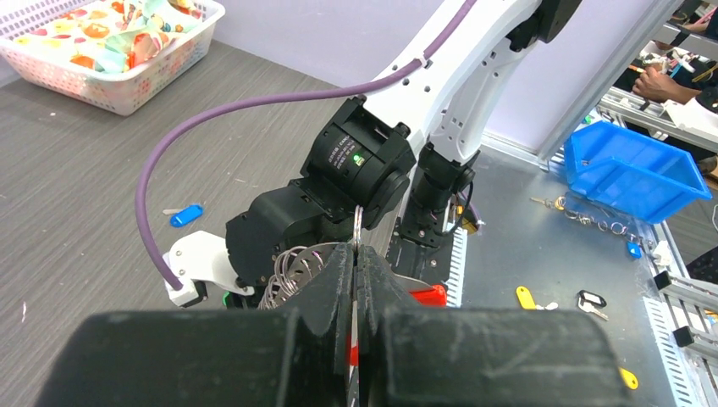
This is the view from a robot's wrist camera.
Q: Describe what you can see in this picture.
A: A white and black robot arm with a purple cable stands over a grey work surface where several keys lie, with a blue bin to the right and a basket of patterned cloth at the top left.
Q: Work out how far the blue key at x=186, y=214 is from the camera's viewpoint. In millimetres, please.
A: 530 mm
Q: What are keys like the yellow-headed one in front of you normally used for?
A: They are used to open and close locks.
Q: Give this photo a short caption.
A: Robot arm and scattered keys
